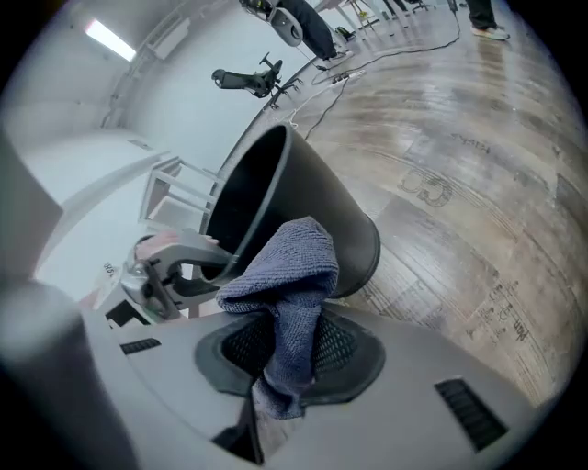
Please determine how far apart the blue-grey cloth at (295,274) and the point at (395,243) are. Around 10.0 in, point to point.
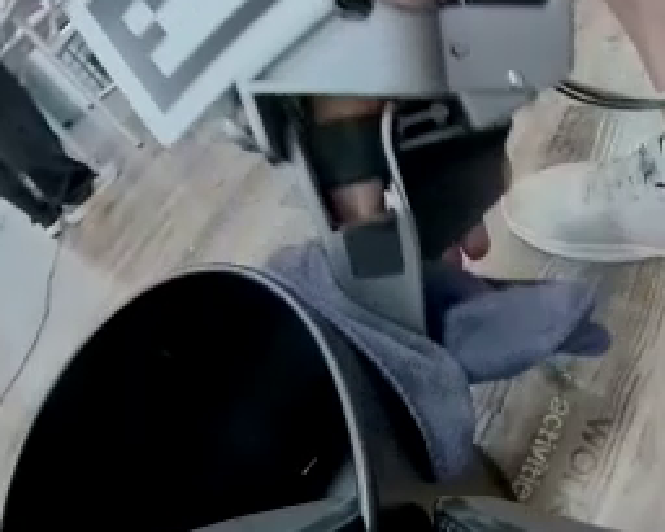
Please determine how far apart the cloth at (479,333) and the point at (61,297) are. Around 52.1 in, point to point.
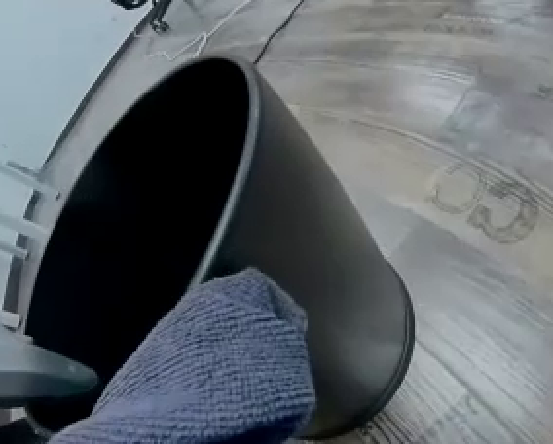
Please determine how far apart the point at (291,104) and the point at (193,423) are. Around 22.3 in, point to point.
